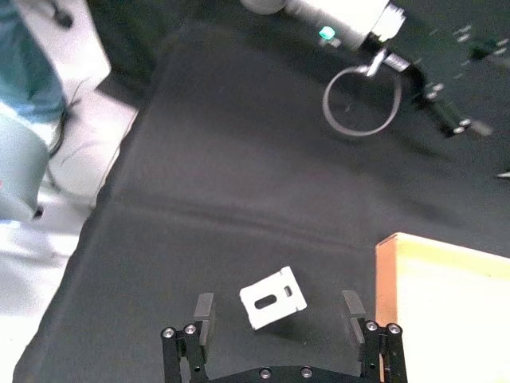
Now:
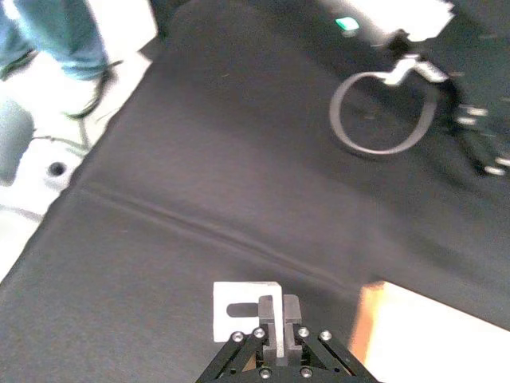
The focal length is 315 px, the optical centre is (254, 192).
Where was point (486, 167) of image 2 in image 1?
[453, 129]
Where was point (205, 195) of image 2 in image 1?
[227, 191]
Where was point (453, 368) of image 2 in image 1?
[456, 296]
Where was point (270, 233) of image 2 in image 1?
[290, 214]
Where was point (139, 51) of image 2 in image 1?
[96, 89]
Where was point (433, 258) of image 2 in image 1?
[422, 213]
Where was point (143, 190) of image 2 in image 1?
[172, 195]
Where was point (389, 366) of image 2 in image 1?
[409, 305]
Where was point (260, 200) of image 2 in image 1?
[275, 188]
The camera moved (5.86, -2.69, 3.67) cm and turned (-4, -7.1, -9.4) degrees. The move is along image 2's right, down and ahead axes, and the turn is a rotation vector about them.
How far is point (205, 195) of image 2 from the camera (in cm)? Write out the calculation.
Match in image 1: (227, 191)
Lens distortion: small
Corrected for the turn = (227, 191) rotated by (4, 7.1, 9.4) degrees = (268, 168)
Shift in x = 268 - 205 = 63 px
Pixels from centre = 268 - 254 = 14 px
Depth = (focal length × move right - pixels from centre × move ahead) / shift = (315 × 5.86 - 14 × 3.67) / 63 = (1845.9 - 51.38) / 63 = 1794.52 / 63 = 28.5 cm
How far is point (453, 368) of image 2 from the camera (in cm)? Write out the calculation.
Match in image 1: (456, 296)
Lens distortion: small
Corrected for the turn = (456, 296) rotated by (4, 7.1, 9.4) degrees = (490, 317)
Shift in y = 317 - 368 = -51 px
Pixels from centre = 317 - 192 = 125 px
Depth = (focal length × move down - pixels from centre × move ahead) / shift = (315 × (-2.69) - 125 × 3.67) / (-51) = (-847.35 - 458.75) / (-51) = -1306.1 / (-51) = 25.6 cm
